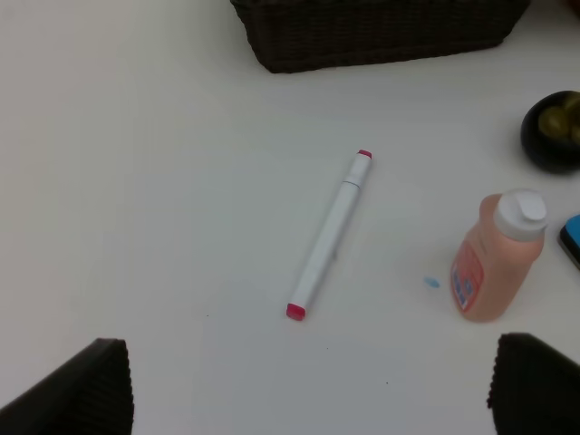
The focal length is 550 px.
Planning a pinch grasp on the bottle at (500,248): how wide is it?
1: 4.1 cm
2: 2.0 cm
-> 1: 4.1 cm
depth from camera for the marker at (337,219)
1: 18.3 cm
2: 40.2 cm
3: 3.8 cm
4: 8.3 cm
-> 2: 40.2 cm
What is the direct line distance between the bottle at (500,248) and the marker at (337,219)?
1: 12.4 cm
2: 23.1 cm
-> 1: 12.4 cm
